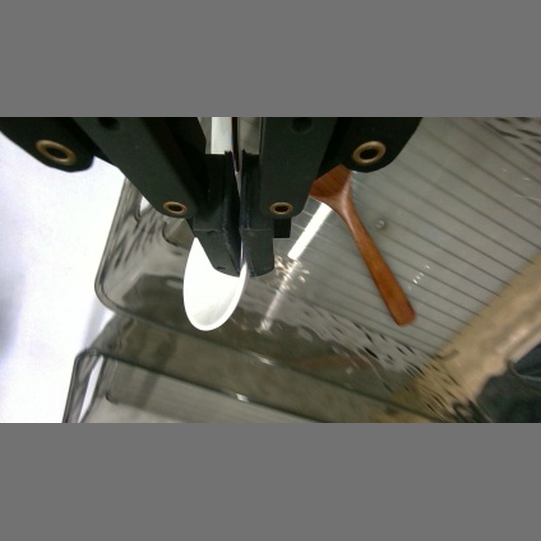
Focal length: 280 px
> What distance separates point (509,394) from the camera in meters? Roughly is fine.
0.19 m
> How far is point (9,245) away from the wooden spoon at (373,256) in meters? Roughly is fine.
0.25 m
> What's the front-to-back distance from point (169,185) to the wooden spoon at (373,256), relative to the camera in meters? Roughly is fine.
0.12 m
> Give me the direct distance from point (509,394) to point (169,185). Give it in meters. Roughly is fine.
0.24 m
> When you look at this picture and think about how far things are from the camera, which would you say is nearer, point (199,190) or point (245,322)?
point (199,190)
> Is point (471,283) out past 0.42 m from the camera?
no
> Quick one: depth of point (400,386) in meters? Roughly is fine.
0.17 m
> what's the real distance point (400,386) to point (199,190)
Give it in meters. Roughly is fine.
0.17 m
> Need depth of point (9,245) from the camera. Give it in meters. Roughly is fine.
0.19 m
